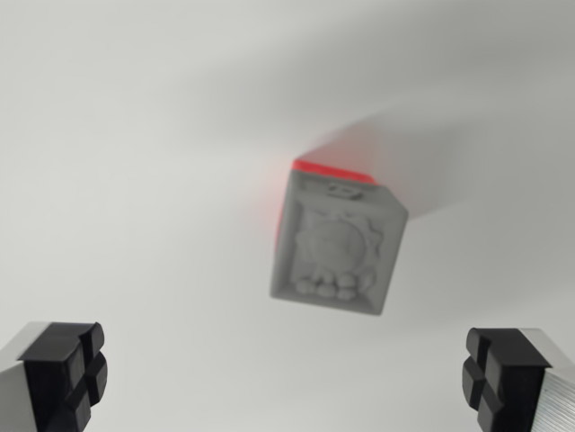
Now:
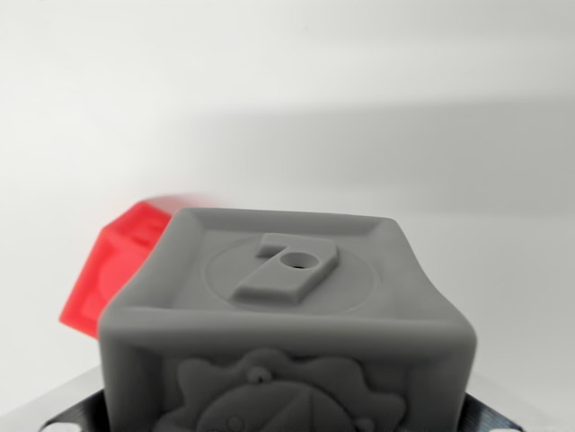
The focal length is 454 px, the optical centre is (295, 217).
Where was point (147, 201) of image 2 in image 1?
[299, 157]
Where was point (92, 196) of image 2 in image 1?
[254, 167]
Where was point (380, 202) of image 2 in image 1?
[494, 99]
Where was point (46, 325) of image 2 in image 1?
[240, 286]
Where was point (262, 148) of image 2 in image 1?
[383, 84]
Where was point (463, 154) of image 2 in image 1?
[555, 35]
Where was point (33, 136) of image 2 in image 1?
[199, 131]
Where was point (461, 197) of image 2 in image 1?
[563, 74]
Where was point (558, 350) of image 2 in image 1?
out of view
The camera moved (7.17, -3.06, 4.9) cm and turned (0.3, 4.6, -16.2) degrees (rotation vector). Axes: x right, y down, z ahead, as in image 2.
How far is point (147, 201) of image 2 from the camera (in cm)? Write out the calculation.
Same point in image 1: (299, 157)
Lens distortion: small
Without the rotation = (299, 157) rotated by (-0.3, -4.6, 16.2) degrees = (279, 158)
Shift in x = 279 − 147 = 132 px
Pixels from centre = 279 − 295 = -16 px
Depth = (focal length × move right − pixels from centre × move ahead) / shift = (454 × 7.17 − (-16) × 4.9) / 132 = (3255.18 − (-78.4)) / 132 = 3333.58 / 132 = 25.3 cm
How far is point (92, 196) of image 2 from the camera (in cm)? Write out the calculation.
Same point in image 1: (254, 167)
Lens distortion: small
Without the rotation = (254, 167) rotated by (-0.3, -4.6, 16.2) degrees = (233, 154)
Shift in x = 233 − 92 = 141 px
Pixels from centre = 233 − 295 = -62 px
Depth = (focal length × move right − pixels from centre × move ahead) / shift = (454 × 7.17 − (-62) × 4.9) / 141 = (3255.18 − (-303.8)) / 141 = 3558.98 / 141 = 25.2 cm
